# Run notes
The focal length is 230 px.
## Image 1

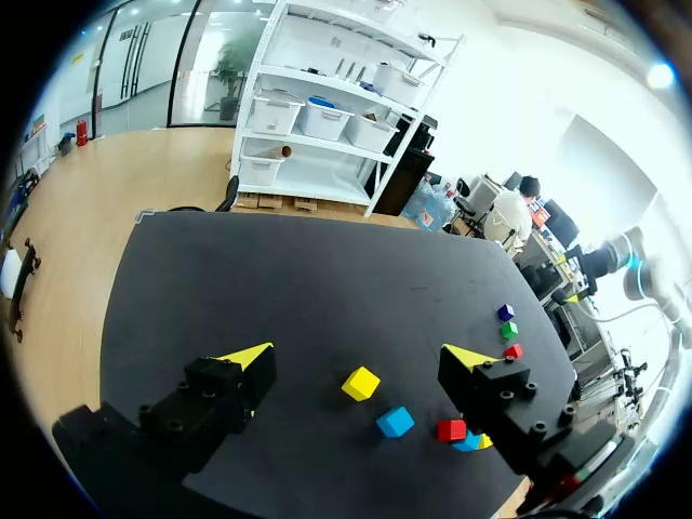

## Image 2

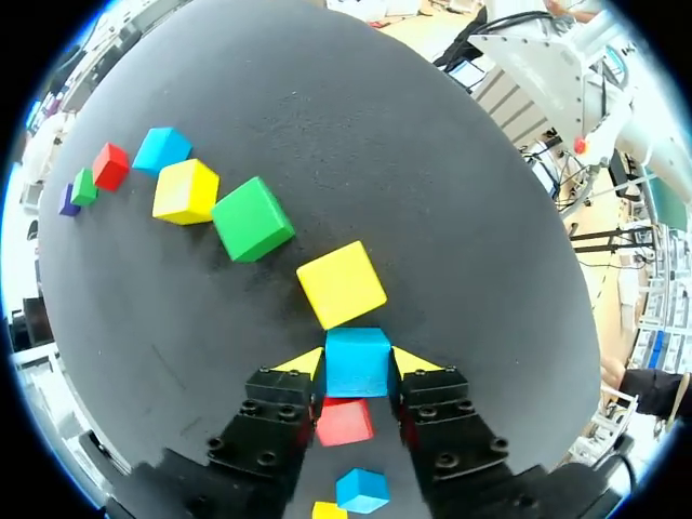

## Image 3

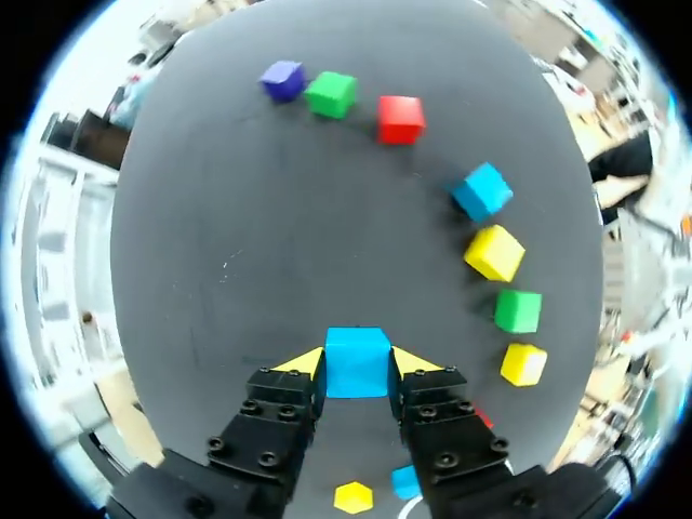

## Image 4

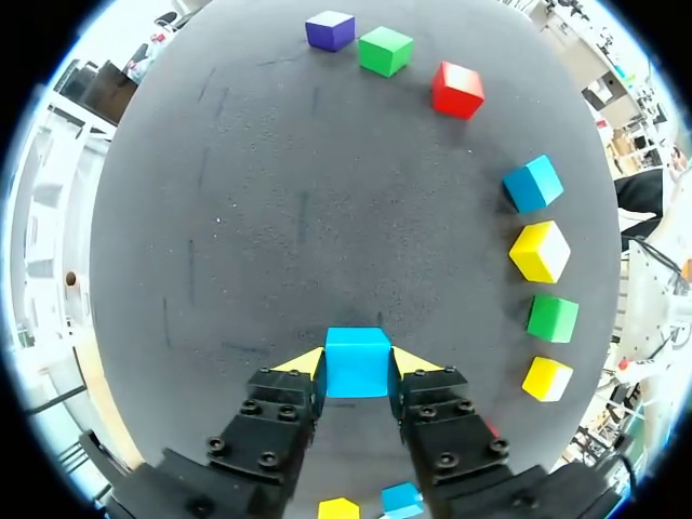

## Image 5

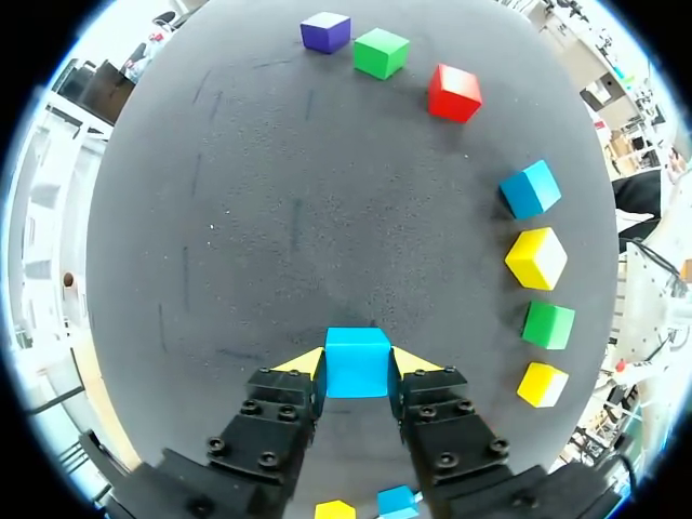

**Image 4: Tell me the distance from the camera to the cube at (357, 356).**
3.9in

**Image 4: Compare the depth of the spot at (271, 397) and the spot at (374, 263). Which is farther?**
The spot at (374, 263)

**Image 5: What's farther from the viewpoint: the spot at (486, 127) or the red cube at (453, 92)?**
The spot at (486, 127)

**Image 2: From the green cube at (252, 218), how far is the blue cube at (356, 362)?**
3.2in

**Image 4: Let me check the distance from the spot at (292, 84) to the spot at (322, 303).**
6.5in

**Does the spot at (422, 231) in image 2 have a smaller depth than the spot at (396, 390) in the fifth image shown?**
No

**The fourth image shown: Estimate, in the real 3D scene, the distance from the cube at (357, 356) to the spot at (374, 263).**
2.2in

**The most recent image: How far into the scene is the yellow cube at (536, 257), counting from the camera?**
4.1in

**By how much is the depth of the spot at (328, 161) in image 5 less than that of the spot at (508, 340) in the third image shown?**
1.5in

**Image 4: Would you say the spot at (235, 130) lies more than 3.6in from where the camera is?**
Yes

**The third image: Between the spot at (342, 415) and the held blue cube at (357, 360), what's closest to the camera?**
The held blue cube at (357, 360)

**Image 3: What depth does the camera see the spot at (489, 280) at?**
6.7in

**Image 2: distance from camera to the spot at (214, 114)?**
4.8in

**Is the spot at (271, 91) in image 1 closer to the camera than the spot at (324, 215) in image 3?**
No

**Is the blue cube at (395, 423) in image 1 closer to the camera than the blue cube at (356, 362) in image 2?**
No

